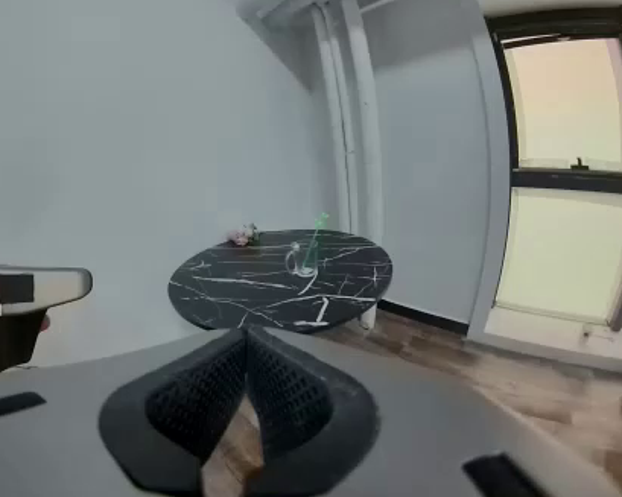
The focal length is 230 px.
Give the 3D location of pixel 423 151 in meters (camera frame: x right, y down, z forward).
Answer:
(0.667, -0.525, 1.250)

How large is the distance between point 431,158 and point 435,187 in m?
0.164

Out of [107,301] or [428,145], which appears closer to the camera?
[107,301]

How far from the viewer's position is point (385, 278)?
728mm

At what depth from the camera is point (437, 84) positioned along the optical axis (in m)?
1.052

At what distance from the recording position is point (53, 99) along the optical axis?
0.385 metres

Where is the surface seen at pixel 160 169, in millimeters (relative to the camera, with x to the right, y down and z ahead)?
(-648, -339, 817)

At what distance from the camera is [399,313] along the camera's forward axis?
5.738 feet

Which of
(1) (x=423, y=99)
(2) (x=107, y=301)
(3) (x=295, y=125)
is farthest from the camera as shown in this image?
(3) (x=295, y=125)

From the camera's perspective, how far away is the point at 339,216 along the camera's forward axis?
1503mm

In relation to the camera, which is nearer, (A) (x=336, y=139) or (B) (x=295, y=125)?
(A) (x=336, y=139)

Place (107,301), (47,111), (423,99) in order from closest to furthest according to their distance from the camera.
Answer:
(47,111)
(107,301)
(423,99)

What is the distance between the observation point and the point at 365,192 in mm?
1334

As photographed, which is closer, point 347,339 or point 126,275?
point 126,275

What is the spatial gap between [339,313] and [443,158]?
3.667ft

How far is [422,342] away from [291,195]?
129.2cm

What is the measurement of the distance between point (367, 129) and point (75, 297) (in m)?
1.347

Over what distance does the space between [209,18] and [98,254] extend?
53.12 inches

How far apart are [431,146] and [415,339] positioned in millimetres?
1179

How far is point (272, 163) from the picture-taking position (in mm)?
1344

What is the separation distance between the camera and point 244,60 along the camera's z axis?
1.020 metres

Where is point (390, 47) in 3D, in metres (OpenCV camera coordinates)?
(0.546, -1.130, 1.079)

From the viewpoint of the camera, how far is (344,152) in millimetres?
1315
